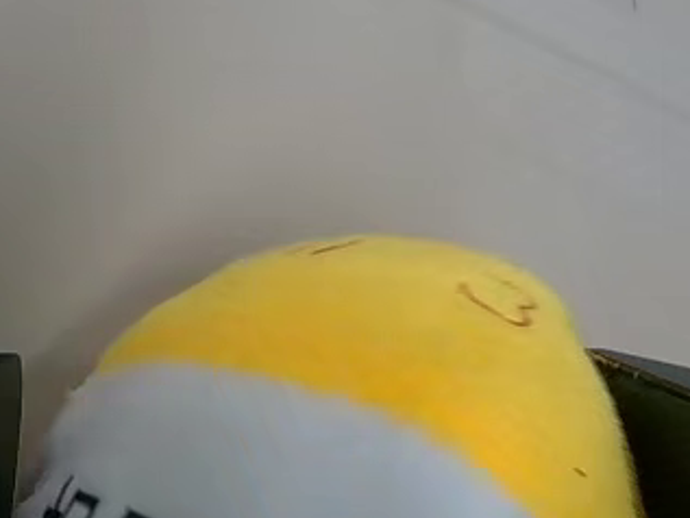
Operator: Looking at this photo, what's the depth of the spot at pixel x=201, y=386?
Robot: About 2.8 inches.
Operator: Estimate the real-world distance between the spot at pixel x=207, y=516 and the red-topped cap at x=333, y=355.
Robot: This photo doesn't show any red-topped cap.
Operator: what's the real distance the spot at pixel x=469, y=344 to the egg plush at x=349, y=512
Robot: About 0.8 inches.
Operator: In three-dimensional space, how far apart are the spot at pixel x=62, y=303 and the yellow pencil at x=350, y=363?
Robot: I can't see the yellow pencil here.
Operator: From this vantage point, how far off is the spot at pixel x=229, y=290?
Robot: About 3.3 inches.
